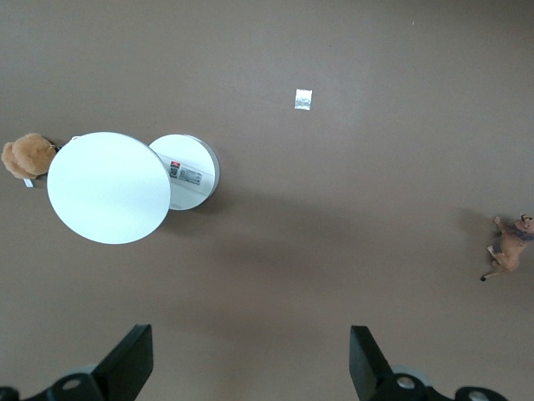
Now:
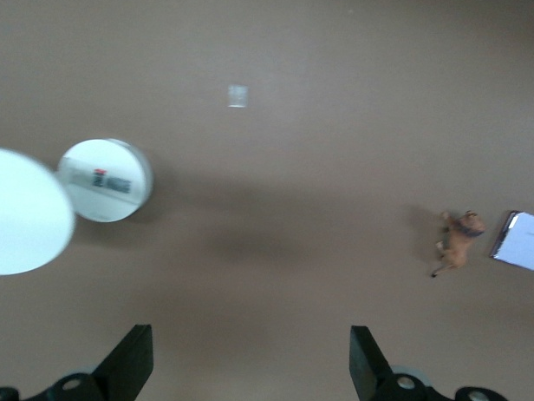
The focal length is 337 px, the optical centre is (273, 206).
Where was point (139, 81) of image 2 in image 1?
[214, 83]
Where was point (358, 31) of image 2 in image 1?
[419, 41]
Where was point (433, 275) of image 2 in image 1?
[483, 279]
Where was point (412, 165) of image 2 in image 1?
[466, 169]
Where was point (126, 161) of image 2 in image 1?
[198, 155]
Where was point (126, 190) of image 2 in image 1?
[197, 182]
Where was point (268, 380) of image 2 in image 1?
[314, 372]
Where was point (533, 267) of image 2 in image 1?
out of view
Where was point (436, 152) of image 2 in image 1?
[491, 157]
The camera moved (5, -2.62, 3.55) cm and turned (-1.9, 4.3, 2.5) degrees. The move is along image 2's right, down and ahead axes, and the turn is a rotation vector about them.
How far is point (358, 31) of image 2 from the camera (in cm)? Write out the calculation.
In image 1: (419, 41)
Lens distortion: small
Without the rotation = (419, 41) rotated by (1.9, -4.3, -2.5) degrees = (385, 26)
Disparity in x = 385 − 358 = 27 px
Pixels from centre = 385 − 273 = 112 px
Depth = (focal length × move right − pixels from centre × move ahead) ÷ disparity = (337 × 5 − 112 × 3.55) ÷ 27 = (1685 − 397.6) ÷ 27 = 1287.4 ÷ 27 = 47.7 cm
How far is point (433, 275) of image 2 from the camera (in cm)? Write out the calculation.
In image 1: (483, 279)
Lens distortion: small
Without the rotation = (483, 279) rotated by (1.9, -4.3, -2.5) degrees = (451, 256)
Disparity in y = 256 − 275 = -19 px
Pixels from centre = 256 − 206 = 50 px
Depth = (focal length × move down − pixels from centre × move ahead) ÷ disparity = (337 × (-2.62) − 50 × 3.55) ÷ (-19) = (-882.94 − 177.5) ÷ (-19) = -1060.44 ÷ (-19) = 55.8 cm
